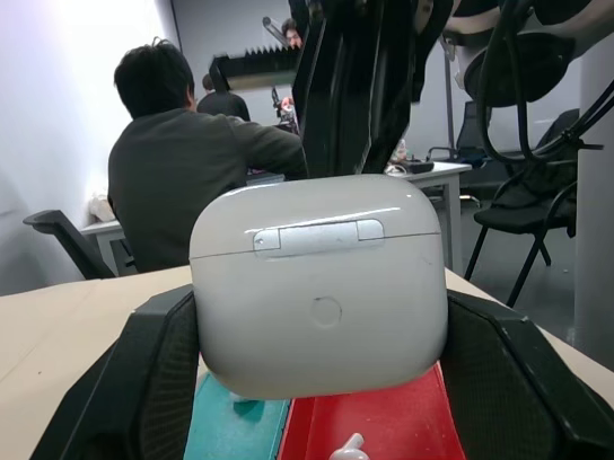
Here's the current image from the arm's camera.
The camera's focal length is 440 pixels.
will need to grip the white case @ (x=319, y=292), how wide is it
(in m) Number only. 0.05
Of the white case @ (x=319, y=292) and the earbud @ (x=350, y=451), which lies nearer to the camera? white case
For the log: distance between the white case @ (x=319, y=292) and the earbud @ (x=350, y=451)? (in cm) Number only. 14
